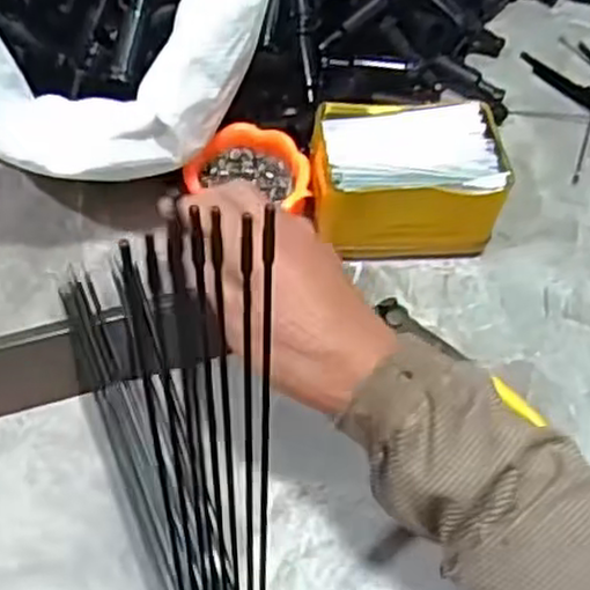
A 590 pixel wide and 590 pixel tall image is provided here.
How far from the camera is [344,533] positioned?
0.41 metres

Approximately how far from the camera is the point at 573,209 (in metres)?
0.58

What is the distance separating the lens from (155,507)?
1.329 feet

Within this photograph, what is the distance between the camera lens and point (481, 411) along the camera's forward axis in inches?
13.64

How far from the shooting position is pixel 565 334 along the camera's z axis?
510 mm

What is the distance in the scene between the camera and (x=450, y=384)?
0.35 metres

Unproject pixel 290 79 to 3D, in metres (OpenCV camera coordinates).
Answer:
(-0.005, -0.152, 0.607)

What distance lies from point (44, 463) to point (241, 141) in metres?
0.25

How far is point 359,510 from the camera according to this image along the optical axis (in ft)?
1.37

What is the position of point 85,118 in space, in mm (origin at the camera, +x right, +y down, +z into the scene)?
(-117, -96, 455)

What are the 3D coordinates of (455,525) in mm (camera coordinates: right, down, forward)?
(69, 100, 353)

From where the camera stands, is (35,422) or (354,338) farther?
(35,422)

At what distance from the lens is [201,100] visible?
1.522ft

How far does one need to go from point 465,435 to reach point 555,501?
0.146ft

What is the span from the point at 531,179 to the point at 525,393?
0.589ft

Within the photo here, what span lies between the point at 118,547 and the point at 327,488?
0.11 m

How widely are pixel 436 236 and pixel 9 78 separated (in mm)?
268

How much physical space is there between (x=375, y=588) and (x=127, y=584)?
0.12 m

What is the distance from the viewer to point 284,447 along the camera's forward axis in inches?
17.55
